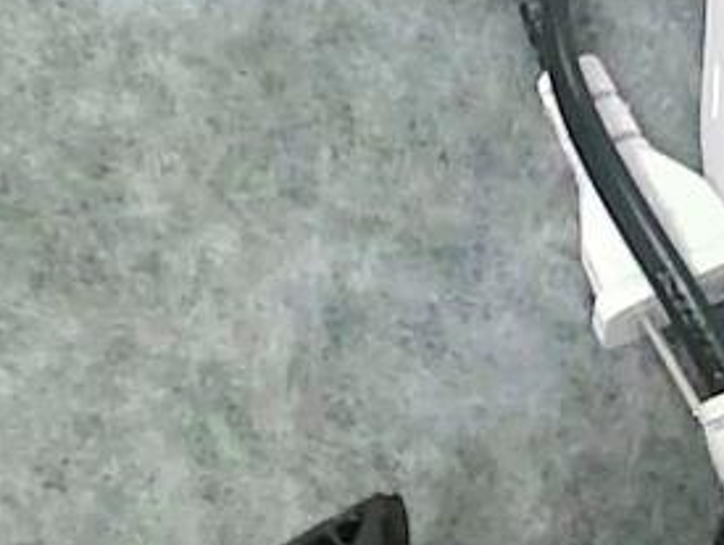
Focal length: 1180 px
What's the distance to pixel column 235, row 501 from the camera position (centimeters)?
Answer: It's about 14.3 cm away.
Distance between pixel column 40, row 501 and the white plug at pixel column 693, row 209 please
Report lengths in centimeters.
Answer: Approximately 8.6 cm.
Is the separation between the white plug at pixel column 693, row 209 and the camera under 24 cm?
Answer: Yep.
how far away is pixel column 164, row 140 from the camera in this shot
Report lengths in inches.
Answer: The camera is 6.2 in from pixel column 164, row 140.
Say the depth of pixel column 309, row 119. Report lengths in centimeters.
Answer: It's roughly 15.8 cm from the lens.
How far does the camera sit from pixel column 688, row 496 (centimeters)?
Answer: About 14.2 cm from the camera.
